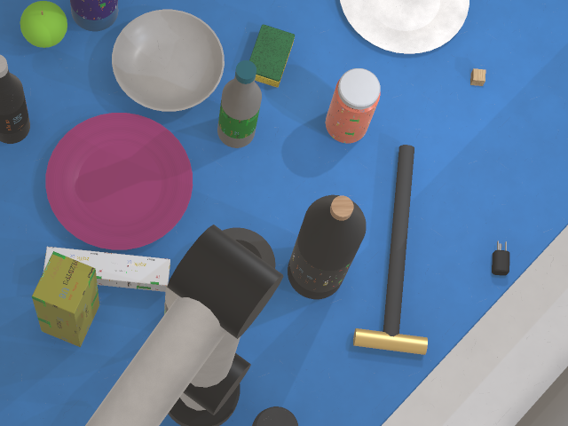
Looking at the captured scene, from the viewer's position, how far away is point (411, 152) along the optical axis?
7.262ft

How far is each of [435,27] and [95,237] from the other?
662 mm

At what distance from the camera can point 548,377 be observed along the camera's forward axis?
9.176ft

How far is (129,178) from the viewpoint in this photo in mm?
2175

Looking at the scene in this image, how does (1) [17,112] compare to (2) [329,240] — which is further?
(1) [17,112]

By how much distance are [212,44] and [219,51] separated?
0.83 inches

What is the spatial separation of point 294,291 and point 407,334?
186 mm

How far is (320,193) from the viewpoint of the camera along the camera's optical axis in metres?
2.202

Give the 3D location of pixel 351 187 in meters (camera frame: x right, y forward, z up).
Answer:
(0.108, 2.210, 0.040)

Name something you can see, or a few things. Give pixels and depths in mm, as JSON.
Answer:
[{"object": "sponge", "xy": [272, 54], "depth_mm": 2238}, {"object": "block", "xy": [477, 77], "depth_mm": 2271}]

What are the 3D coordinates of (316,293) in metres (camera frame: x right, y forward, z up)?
(0.049, 2.112, -0.122)

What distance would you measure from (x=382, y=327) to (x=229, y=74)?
479 mm

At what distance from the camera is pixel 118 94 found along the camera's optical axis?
2.224m

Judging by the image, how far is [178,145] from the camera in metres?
2.187

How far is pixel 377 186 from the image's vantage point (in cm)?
221.5

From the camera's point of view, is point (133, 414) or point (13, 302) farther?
point (13, 302)

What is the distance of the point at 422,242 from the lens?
7.189 ft

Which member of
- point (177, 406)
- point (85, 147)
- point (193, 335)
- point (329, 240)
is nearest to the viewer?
point (193, 335)
